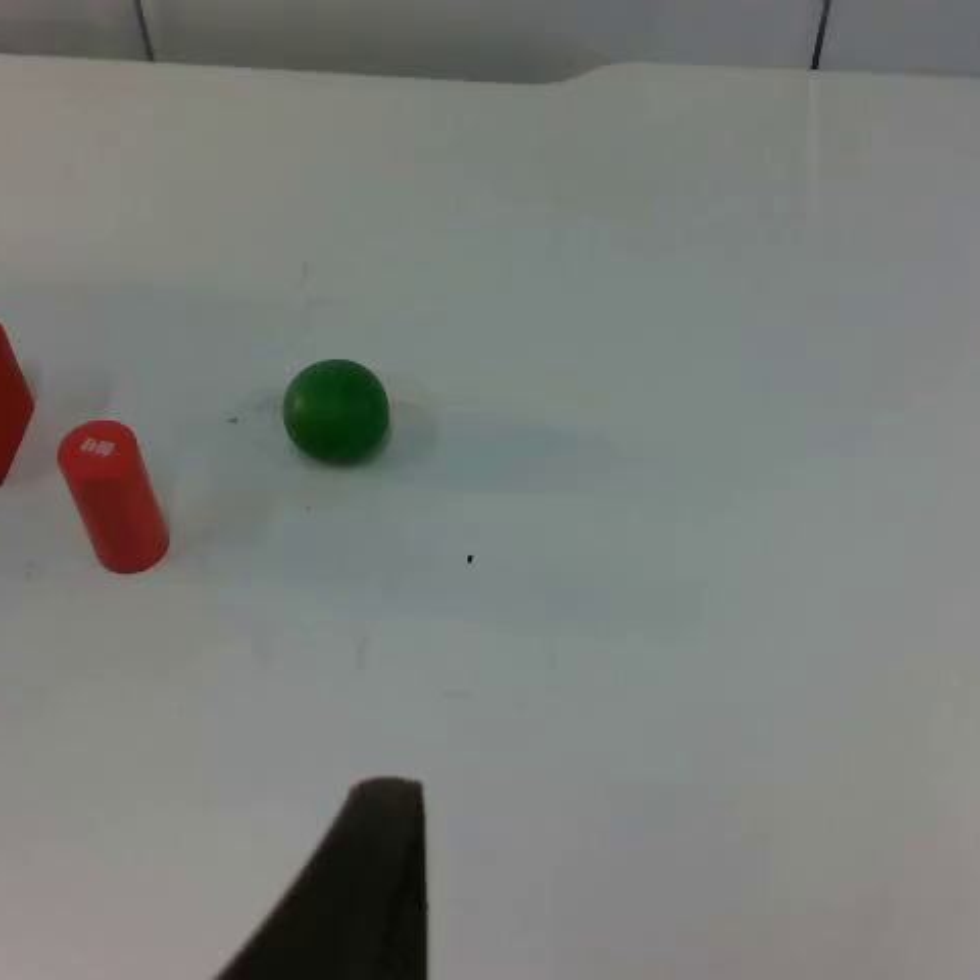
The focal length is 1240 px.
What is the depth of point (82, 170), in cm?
68.1
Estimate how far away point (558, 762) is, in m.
0.440
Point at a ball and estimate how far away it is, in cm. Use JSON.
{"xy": [337, 403], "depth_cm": 51.2}
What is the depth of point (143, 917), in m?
0.407
